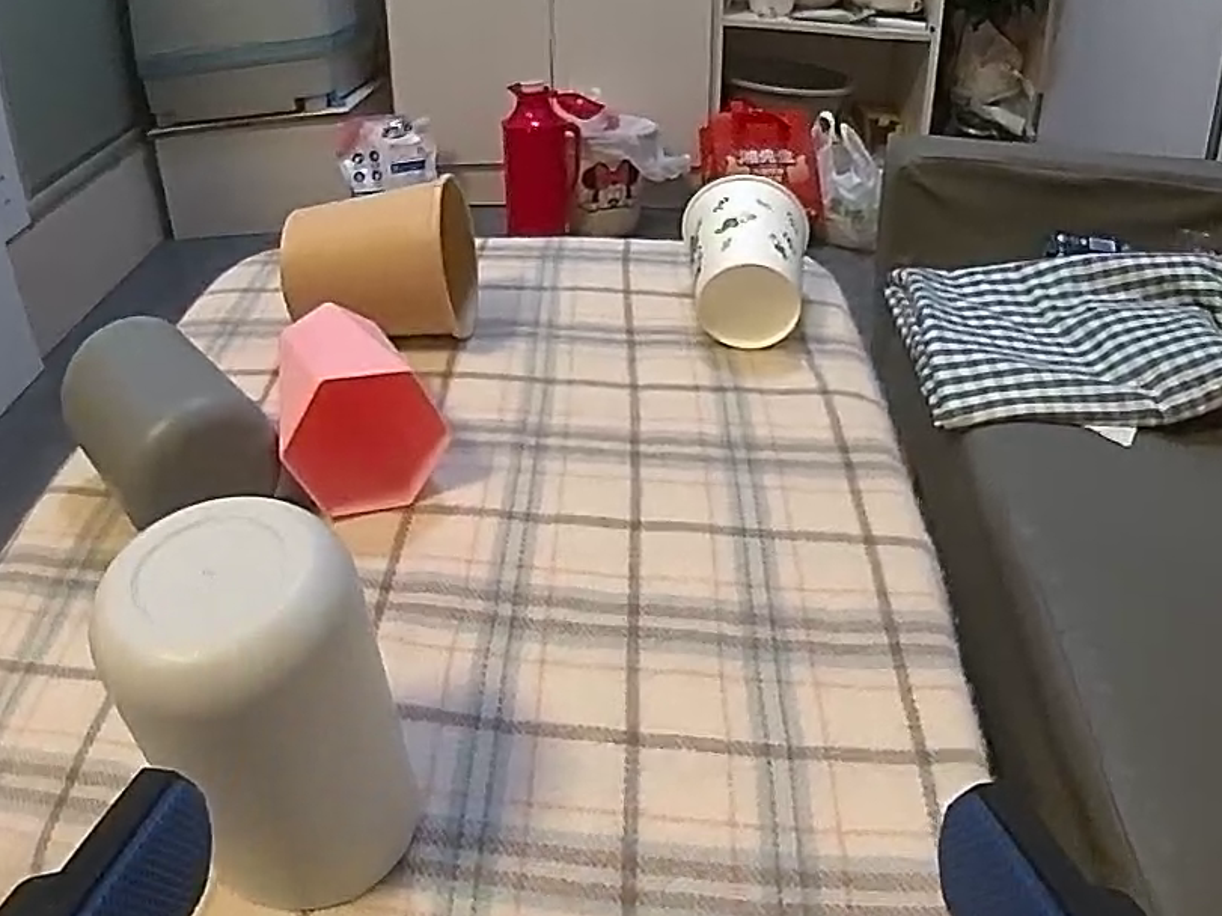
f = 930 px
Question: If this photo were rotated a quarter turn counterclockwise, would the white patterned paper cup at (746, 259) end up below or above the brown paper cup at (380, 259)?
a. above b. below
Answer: a

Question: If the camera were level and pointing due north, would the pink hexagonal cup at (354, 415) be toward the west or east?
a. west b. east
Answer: a

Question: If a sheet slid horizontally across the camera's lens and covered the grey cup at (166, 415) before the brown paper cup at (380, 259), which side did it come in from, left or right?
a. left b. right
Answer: a

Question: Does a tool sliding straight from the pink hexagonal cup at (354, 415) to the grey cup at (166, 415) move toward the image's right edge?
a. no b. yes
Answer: a

